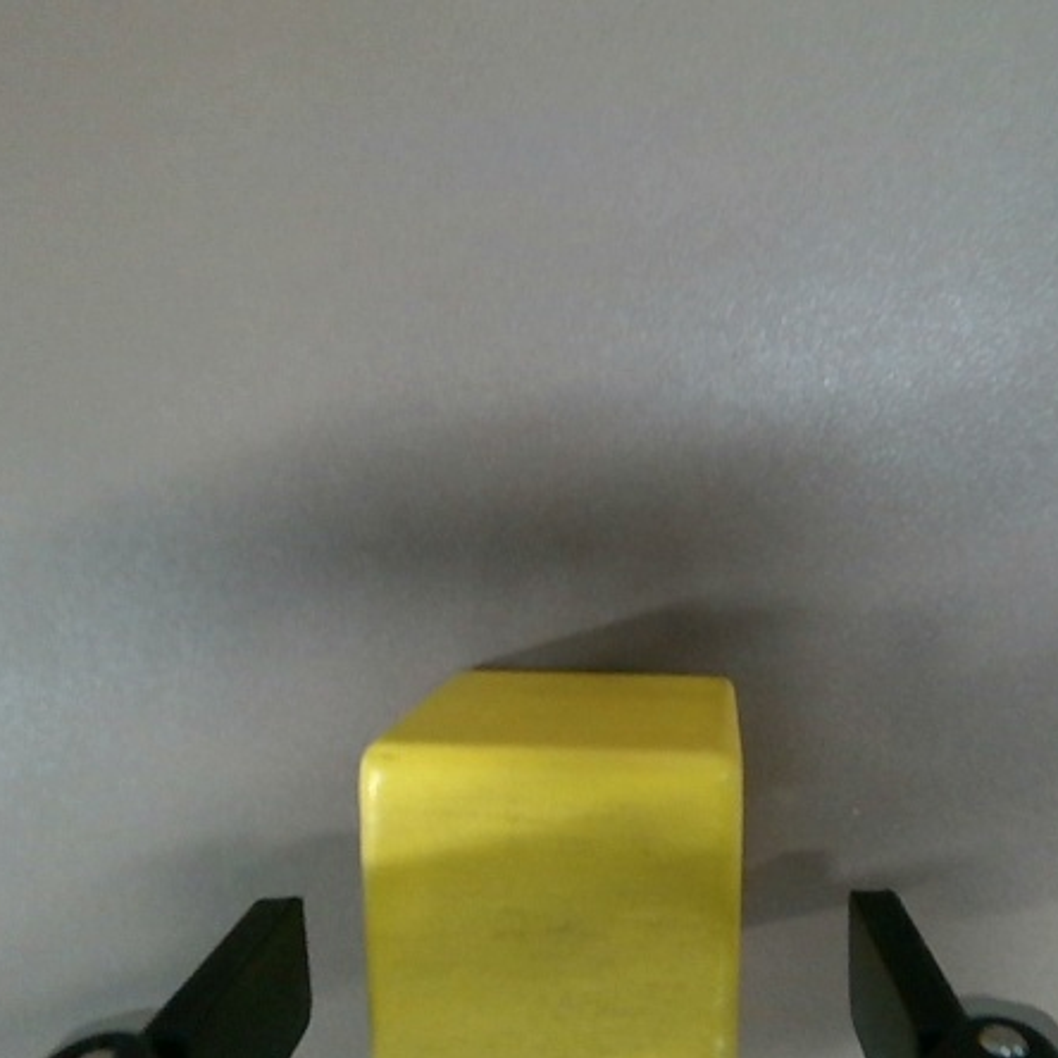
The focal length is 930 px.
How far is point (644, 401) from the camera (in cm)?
16.7
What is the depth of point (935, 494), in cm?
16.5
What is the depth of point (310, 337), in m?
0.171
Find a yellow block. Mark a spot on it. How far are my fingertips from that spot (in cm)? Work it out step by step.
Where the fingertips would meet: pixel (579, 911), depth ≈ 16.4 cm
Yellow block: pixel (551, 816), depth ≈ 12.9 cm
Ahead = object depth - fingertip depth = 12.9 - 16.4 = -3.5 cm
Right of the fingertips ≈ -0.2 cm
Down from the fingertips ≈ -2.6 cm
Total distance = sqrt(ahead^2 + right^2 + down^2) = sqrt((-3.5)^2 + (-0.2)^2 + (-2.6)^2) = 4.4 cm
